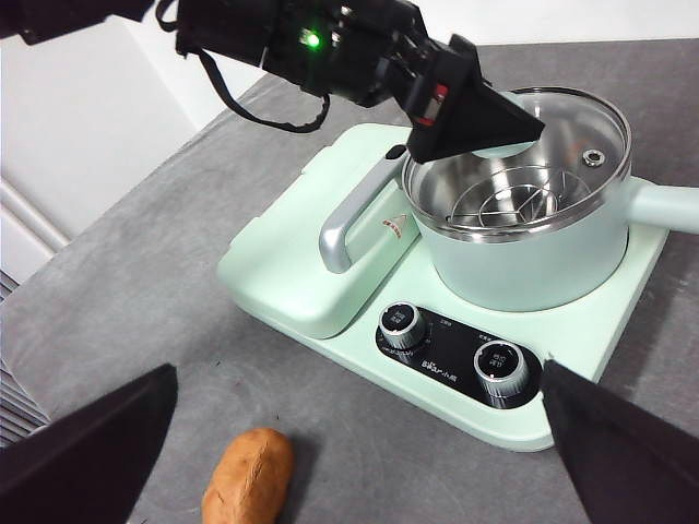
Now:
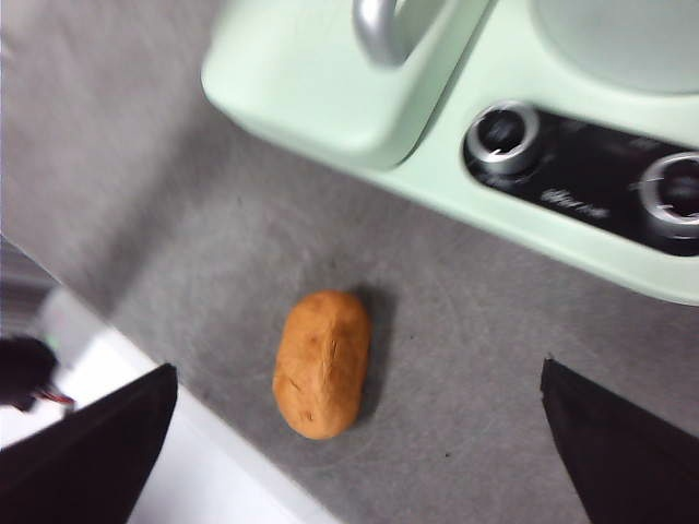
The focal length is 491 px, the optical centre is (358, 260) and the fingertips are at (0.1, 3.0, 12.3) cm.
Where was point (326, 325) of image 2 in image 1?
[257, 450]
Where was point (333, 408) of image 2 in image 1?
[246, 523]
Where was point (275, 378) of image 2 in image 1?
[206, 492]
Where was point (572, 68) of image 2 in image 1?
[447, 289]
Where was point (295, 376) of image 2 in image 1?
[222, 490]
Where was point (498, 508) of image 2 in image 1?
out of view
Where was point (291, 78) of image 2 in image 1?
[276, 272]
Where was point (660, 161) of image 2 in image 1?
[485, 344]
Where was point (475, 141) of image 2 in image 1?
[382, 323]
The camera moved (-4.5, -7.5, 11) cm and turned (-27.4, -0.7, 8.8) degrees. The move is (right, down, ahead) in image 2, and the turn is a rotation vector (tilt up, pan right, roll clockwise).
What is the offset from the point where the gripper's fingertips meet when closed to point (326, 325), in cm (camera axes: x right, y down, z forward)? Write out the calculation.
Match in image 1: (257, 450)
Lens distortion: small
With the camera's turn undone = (257, 450) rotated by (27.4, 0.7, -8.8) degrees = (281, 219)
Shift in y = 219 - 325 = -106 px
Pixels from centre = 219 - 260 = -41 px
Depth = (focal length · move down - pixels from centre · move ahead) / shift = (491 · (-7.5) - (-41) · 11) / (-106) = (-3682.5 - (-451)) / (-106) = -3231.5 / (-106) = 30.5 cm
Right of the camera = (x - centre x) · depth / focal length = (326 - 358) · 30.5 / 491 = -2.0 cm
Down from the camera = (y - centre y) · depth / focal length = (325 - 260) · 30.5 / 491 = 4.0 cm
From the fingertips = (right, down, depth) - fingertips = (-2.0, 4.0, 30.5) - (0.1, 3.0, 12.3) = (-2.1, 1.0, 18.2) cm
Is that point where the fingertips would close? no
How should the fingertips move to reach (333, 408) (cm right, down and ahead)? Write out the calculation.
Match in image 1: (246, 523)
Lens distortion: small
With the camera's turn undone = (246, 523) rotated by (27.4, 0.7, -8.8) degrees = (285, 279)
Shift in y = 279 - 408 = -129 px
Pixels from centre = 279 - 260 = 19 px
Depth = (focal length · move down - pixels from centre · move ahead) / shift = (491 · (-7.5) - 19 · 11) / (-129) = (-3682.5 - 209) / (-129) = -3891.5 / (-129) = 30.2 cm
Right of the camera = (x - centre x) · depth / focal length = (333 - 358) · 30.2 / 491 = -1.5 cm
Down from the camera = (y - centre y) · depth / focal length = (408 - 260) · 30.2 / 491 = 9.1 cm
From the fingertips = (right, down, depth) - fingertips = (-1.5, 9.1, 30.2) - (0.1, 3.0, 12.3) = (-1.6, 6.1, 17.9) cm
Is that point where the fingertips would close? no
